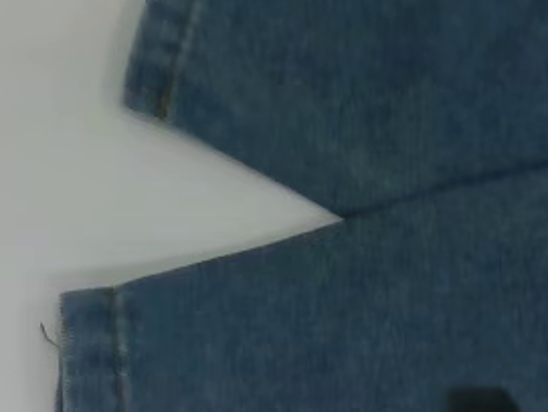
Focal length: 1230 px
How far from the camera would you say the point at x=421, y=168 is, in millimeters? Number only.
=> 375
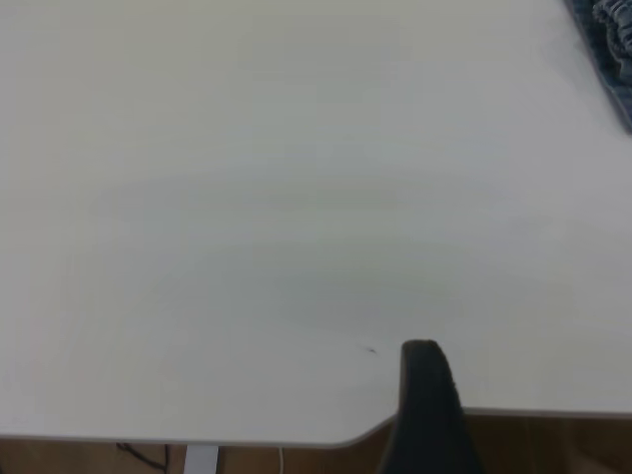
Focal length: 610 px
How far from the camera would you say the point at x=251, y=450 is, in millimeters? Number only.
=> 359
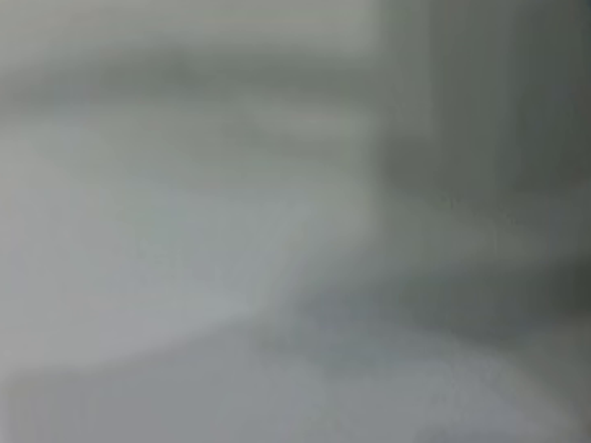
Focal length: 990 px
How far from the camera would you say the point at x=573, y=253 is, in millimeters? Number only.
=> 119
